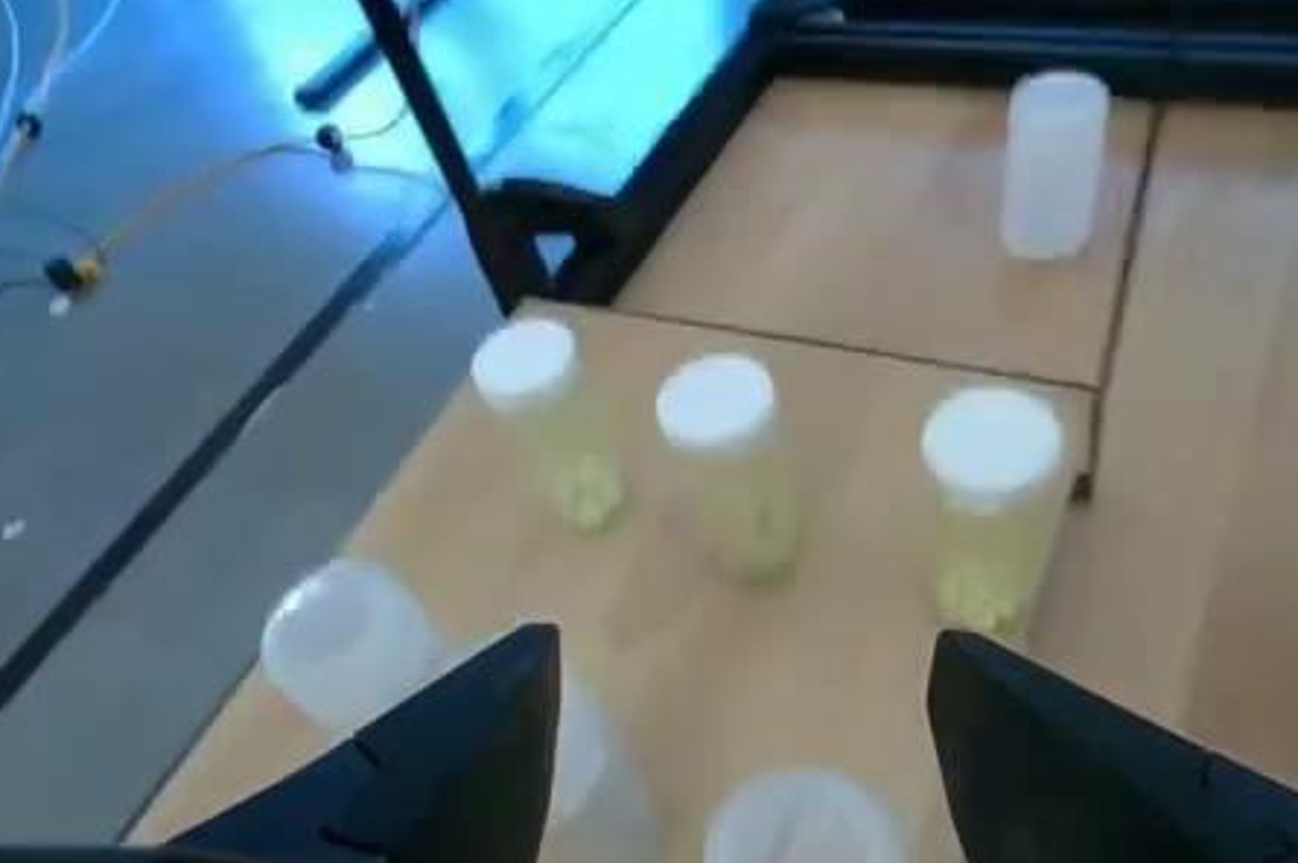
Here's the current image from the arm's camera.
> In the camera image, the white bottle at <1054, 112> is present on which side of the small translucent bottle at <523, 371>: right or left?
right
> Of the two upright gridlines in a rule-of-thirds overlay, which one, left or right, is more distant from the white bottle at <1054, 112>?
left
